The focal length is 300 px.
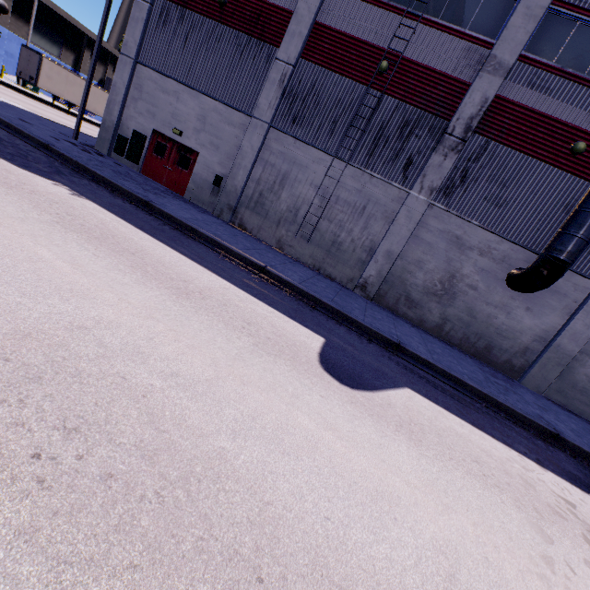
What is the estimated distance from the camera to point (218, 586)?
208cm

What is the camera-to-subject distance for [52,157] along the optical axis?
1104cm

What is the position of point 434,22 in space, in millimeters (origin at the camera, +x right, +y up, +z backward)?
(5456, 10641, -11523)

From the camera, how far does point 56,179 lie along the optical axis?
29.2 feet

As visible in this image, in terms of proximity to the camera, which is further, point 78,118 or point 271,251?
point 78,118

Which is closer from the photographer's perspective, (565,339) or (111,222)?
(111,222)

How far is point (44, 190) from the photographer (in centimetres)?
758

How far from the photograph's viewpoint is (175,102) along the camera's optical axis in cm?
1479

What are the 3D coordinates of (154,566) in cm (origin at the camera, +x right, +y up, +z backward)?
(-96, -186, -202)

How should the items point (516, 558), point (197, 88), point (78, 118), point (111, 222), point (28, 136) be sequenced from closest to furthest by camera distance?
point (516, 558) → point (111, 222) → point (28, 136) → point (197, 88) → point (78, 118)

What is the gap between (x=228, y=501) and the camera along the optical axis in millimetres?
2643

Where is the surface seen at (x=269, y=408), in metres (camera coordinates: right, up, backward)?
(-0.35, -1.56, -4.04)

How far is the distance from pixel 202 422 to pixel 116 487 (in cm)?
103

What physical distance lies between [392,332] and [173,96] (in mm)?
15362

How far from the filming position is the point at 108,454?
2.53 meters

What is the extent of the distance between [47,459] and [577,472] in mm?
10600

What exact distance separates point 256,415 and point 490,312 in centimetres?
1252

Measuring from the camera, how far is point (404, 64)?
39.4 feet

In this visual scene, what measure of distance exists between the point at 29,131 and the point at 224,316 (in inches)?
531

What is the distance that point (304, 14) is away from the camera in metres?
12.5

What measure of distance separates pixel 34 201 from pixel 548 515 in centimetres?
1174

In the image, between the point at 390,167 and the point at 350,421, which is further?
the point at 390,167

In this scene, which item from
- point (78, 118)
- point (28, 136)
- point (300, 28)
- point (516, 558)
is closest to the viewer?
point (516, 558)
